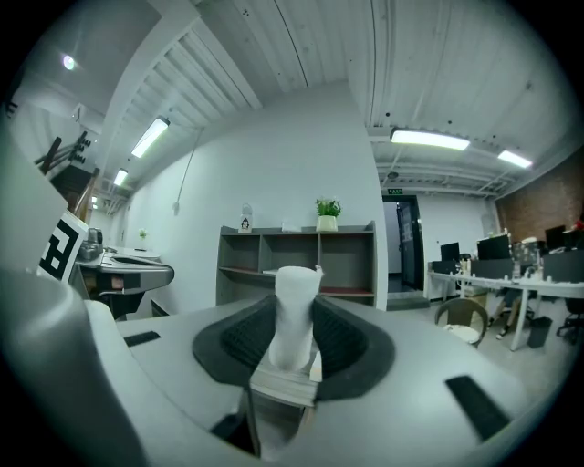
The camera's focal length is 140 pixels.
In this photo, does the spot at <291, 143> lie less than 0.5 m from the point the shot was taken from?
no
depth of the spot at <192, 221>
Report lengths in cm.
111.6 cm
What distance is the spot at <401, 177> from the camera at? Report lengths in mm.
2400 mm
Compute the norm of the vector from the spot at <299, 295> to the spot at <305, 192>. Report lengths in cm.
76.1 cm
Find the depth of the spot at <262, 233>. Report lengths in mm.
701 mm
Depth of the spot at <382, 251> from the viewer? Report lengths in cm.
62.1 cm
